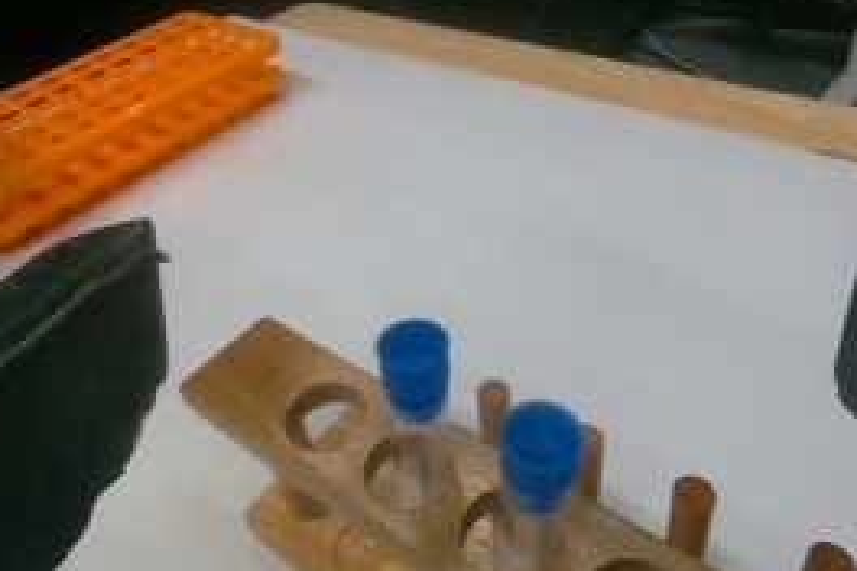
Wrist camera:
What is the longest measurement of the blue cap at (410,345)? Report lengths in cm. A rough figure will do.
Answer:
Probably 2 cm.
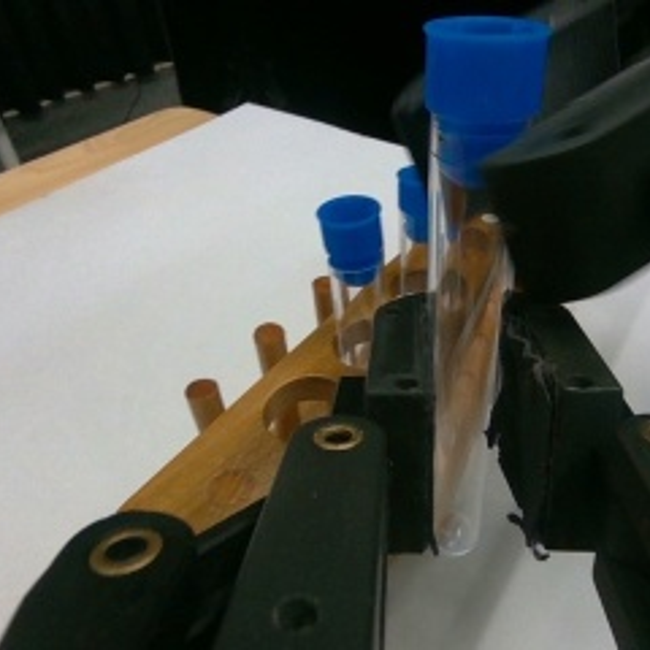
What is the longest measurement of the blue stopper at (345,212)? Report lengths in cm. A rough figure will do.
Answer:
Probably 2 cm.
